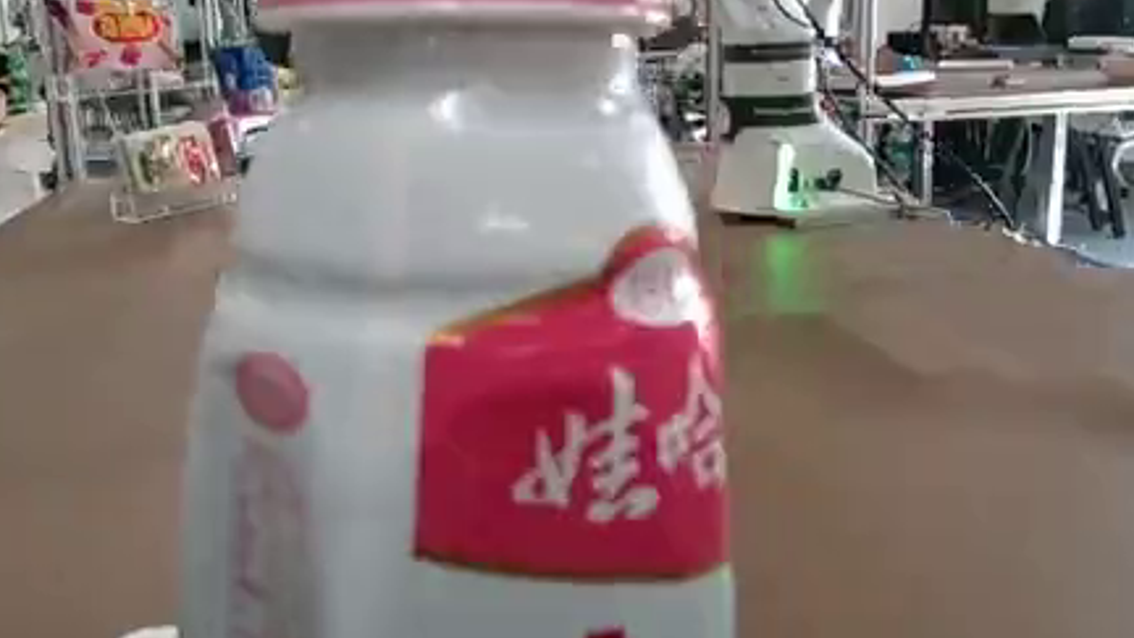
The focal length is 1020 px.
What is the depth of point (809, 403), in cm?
65.3
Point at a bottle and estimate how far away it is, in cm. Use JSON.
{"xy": [458, 607], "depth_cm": 8.4}
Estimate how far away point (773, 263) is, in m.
1.014
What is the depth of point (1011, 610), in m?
0.421
